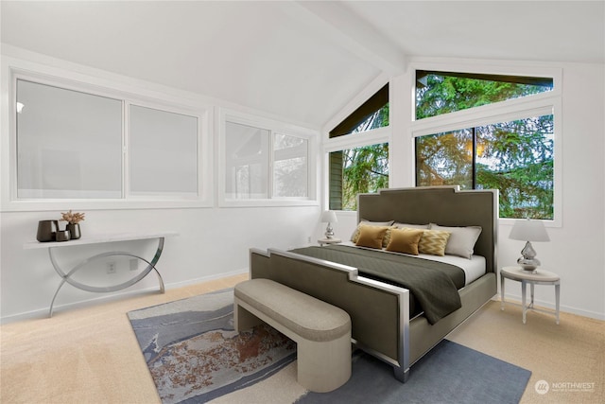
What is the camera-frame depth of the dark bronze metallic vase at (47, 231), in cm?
266.4
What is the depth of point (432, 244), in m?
3.049
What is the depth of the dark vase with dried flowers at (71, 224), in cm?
284.2
